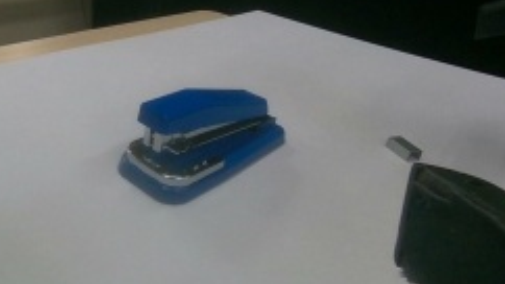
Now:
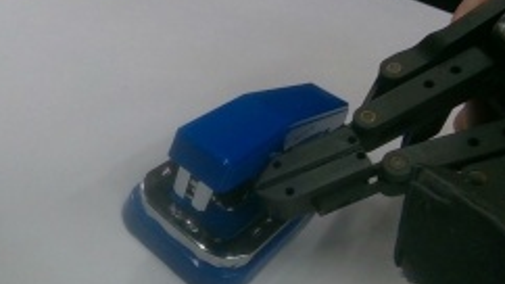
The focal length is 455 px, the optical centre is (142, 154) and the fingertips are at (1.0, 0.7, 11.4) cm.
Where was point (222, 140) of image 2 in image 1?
[166, 106]
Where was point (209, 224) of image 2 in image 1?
[167, 163]
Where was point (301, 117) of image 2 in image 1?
[227, 102]
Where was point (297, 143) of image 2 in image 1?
[228, 118]
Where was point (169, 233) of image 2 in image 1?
[144, 171]
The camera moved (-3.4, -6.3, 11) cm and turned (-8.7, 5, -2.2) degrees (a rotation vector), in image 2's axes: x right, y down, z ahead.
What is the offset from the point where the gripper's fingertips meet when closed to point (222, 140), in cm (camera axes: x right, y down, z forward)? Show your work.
Same point in image 1: (166, 106)
Lens distortion: small
Corrected for the turn = (166, 106) rotated by (8.7, -5, 2.2) degrees = (130, 35)
Parallax in y = 35 − 140 = -105 px
Pixels from centre = 35 − 154 = -119 px
Depth = (focal length × move down − pixels from centre × move ahead) / parallax = (455 × (-6.3) − (-119) × 11) / (-105) = (-2866.5 − (-1309)) / (-105) = -1557.5 / (-105) = 14.8 cm
Right of the camera = (x − centre x) × depth / focal length = (222 − 142) × 14.8 / 455 = 2.6 cm
Down from the camera = (y − centre y) × depth / focal length = (140 − 154) × 14.8 / 455 = -0.5 cm
From the fingertips = (right, down, depth) − fingertips = (2.6, -0.5, 14.8) − (1.0, 0.7, 11.4) = (1.6, -1.2, 3.4) cm
Is that point where the fingertips would close? no
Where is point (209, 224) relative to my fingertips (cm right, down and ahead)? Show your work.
Same point in image 1: (167, 163)
Lens distortion: small
Corrected for the turn = (167, 163) rotated by (8.7, -5, 2.2) degrees = (128, 94)
Parallax in y = 94 − 224 = -130 px
Pixels from centre = 94 − 154 = -60 px
Depth = (focal length × move down − pixels from centre × move ahead) / parallax = (455 × (-6.3) − (-60) × 11) / (-130) = (-2866.5 − (-660)) / (-130) = -2206.5 / (-130) = 17.0 cm
Right of the camera = (x − centre x) × depth / focal length = (209 − 142) × 17.0 / 455 = 2.5 cm
Down from the camera = (y − centre y) × depth / focal length = (224 − 154) × 17.0 / 455 = 2.6 cm
From the fingertips = (right, down, depth) − fingertips = (2.5, 2.6, 17.0) − (1.0, 0.7, 11.4) = (1.5, 1.9, 5.6) cm
Is that point where the fingertips would close? no
